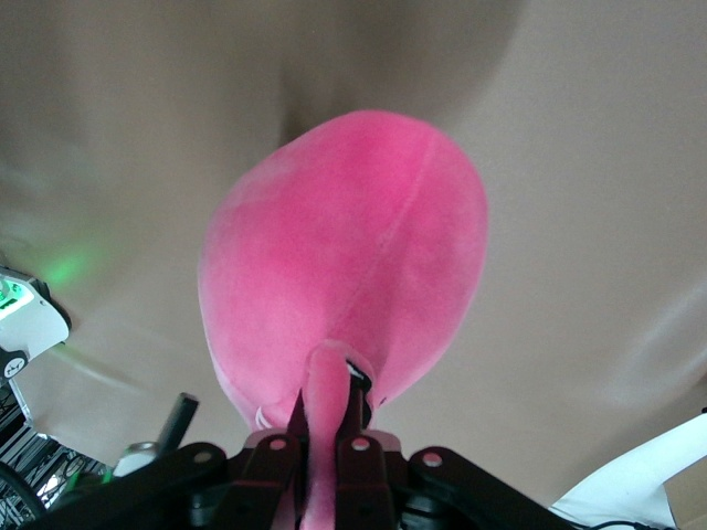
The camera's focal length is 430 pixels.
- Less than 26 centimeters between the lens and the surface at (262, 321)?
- Yep
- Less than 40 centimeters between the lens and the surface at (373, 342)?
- Yep
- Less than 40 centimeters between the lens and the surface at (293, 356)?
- Yep
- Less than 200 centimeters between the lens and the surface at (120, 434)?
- Yep
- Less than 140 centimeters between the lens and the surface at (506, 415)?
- Yep
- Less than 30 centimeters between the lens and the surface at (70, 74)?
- Nope
